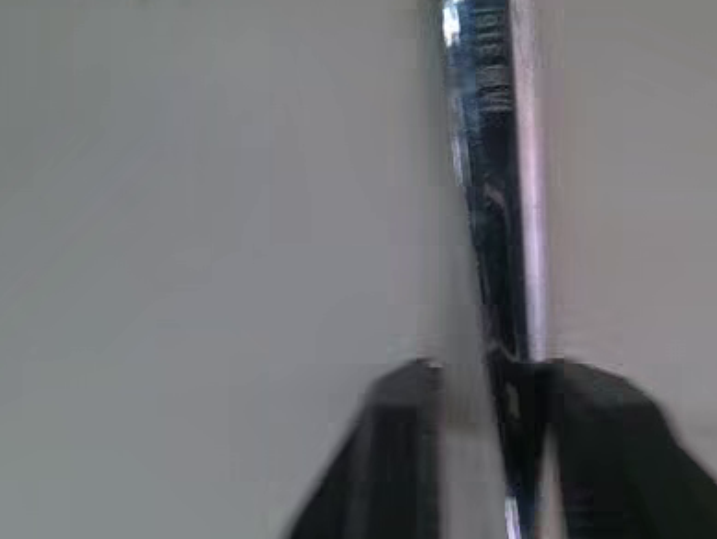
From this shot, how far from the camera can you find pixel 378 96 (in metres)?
0.101

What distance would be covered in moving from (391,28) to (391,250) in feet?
0.097

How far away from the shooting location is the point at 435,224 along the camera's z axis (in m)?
0.102

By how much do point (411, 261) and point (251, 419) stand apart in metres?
0.032

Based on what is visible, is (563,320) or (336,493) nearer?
(336,493)

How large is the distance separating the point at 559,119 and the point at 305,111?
3.5 centimetres

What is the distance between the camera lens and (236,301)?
0.104m

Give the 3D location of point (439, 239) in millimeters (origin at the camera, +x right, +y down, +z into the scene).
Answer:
(11, -4, 102)

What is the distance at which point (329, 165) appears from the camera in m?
0.102

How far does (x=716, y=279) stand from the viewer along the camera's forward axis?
10.4cm

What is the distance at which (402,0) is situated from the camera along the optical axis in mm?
100

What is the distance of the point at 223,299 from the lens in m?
0.104

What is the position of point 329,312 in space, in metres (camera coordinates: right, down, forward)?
(-0.004, 0.006, 0.103)

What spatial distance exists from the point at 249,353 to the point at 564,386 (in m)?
0.045

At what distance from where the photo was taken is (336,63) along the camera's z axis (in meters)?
0.101

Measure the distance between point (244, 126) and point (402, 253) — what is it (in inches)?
1.10

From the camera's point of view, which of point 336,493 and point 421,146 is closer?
point 336,493

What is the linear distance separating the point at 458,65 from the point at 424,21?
0.038 ft

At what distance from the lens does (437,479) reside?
0.073 m

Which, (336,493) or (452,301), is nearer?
(336,493)

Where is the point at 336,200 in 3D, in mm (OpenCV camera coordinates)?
(-3, -9, 103)
